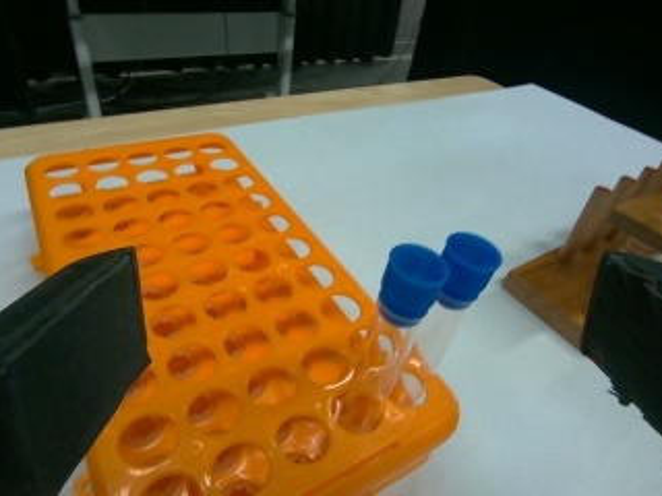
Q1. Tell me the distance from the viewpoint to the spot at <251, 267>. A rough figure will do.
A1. Approximately 22 centimeters.

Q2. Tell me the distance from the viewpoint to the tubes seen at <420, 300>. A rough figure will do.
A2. Approximately 12 centimeters.

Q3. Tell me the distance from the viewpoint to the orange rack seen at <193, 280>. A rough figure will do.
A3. Approximately 21 centimeters.

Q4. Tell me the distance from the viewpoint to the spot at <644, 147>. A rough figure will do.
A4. Approximately 53 centimeters.

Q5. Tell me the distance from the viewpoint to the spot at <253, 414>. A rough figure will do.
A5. Approximately 16 centimeters.

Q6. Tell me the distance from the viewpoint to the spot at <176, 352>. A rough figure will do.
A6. Approximately 17 centimeters.

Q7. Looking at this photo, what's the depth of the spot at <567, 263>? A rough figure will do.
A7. Approximately 31 centimeters.

